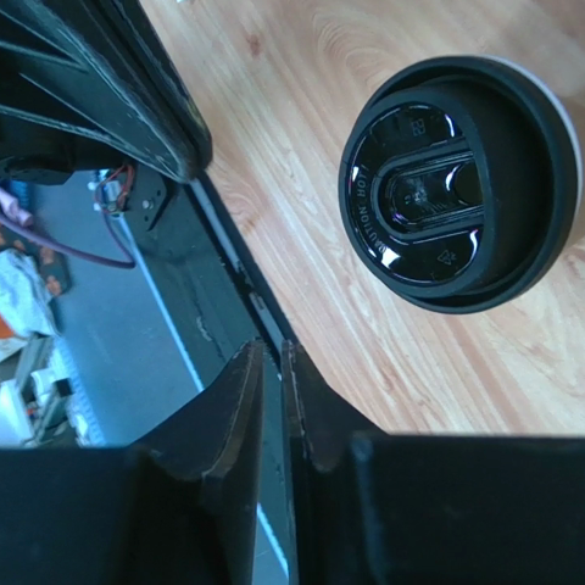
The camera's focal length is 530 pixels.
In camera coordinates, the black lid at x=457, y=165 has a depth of 16.5 cm.
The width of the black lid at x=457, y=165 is 8.1 cm.
